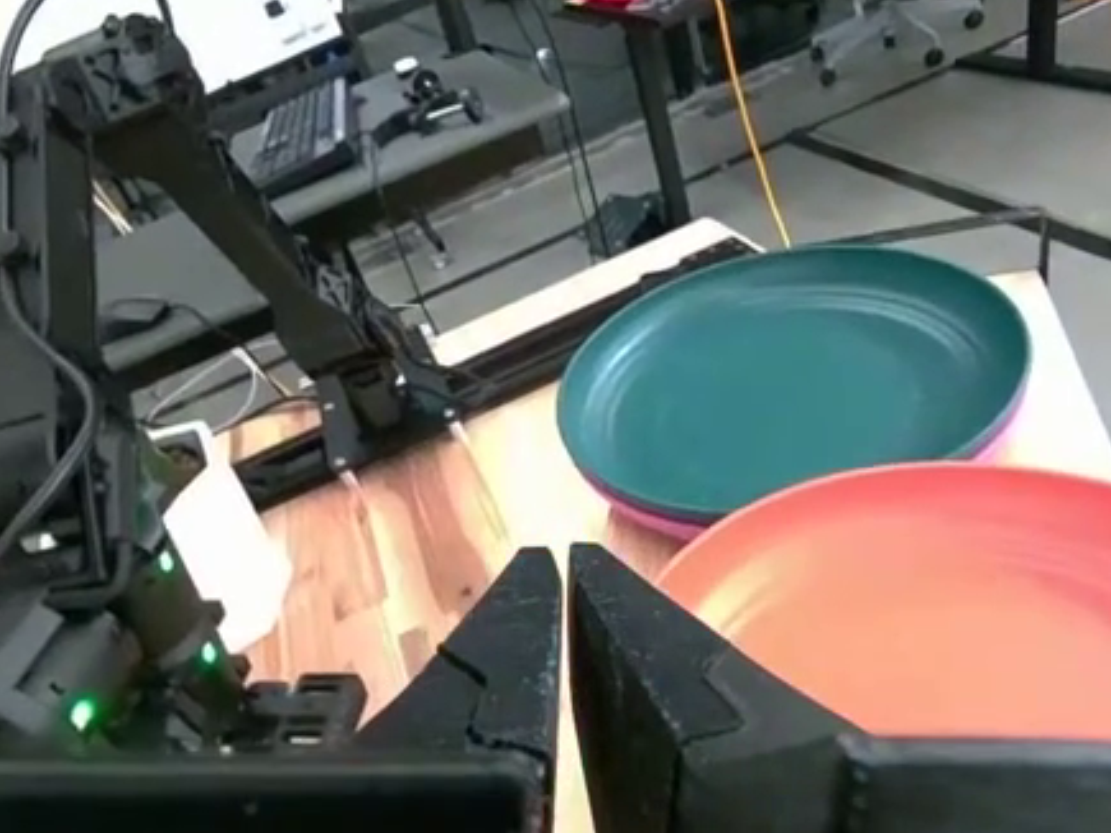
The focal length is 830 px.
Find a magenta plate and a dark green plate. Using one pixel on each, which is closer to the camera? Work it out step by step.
Magenta plate: pixel (670, 525), depth ≈ 32.9 cm
Dark green plate: pixel (800, 374), depth ≈ 39.2 cm
Compare the depths: 32.9 < 39.2
Closer: magenta plate
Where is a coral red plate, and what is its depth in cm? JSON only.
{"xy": [1030, 591], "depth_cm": 25.7}
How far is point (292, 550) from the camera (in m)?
0.703
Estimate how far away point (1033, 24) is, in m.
2.914
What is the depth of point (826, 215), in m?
2.653
